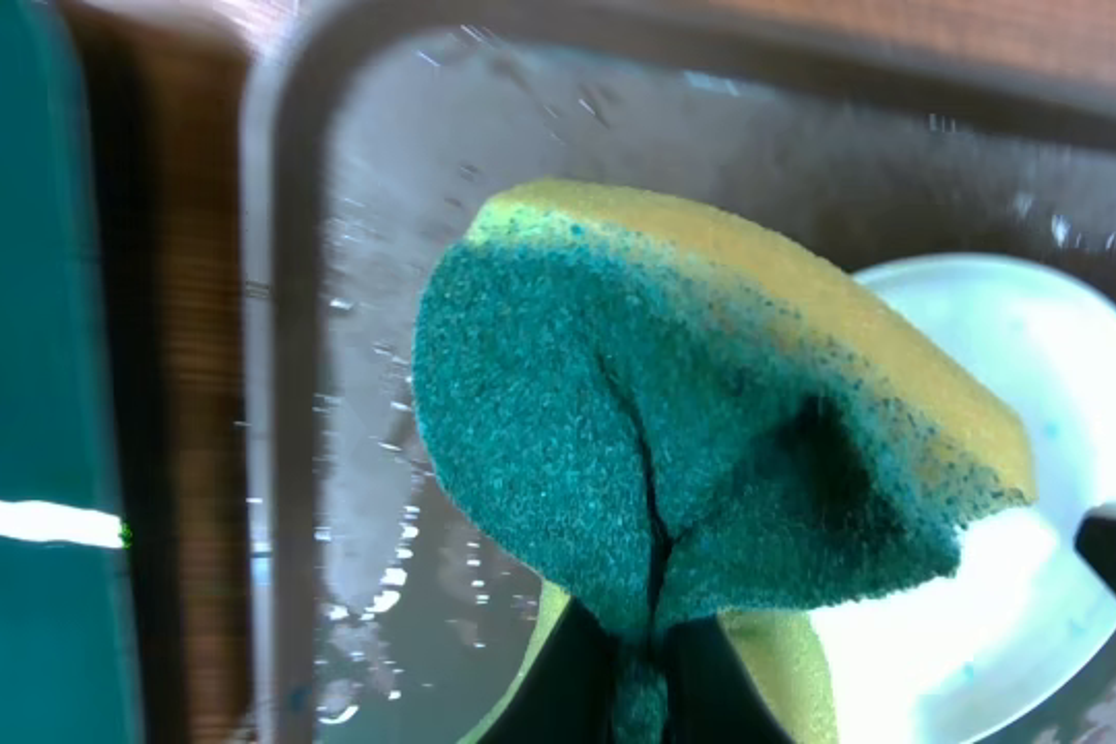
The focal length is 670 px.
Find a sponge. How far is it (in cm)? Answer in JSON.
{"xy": [709, 437], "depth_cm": 7.2}
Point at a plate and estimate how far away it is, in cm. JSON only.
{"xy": [953, 652], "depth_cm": 26.0}
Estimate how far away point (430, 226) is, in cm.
18.0
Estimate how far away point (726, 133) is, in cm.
18.3
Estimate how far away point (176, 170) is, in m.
0.168
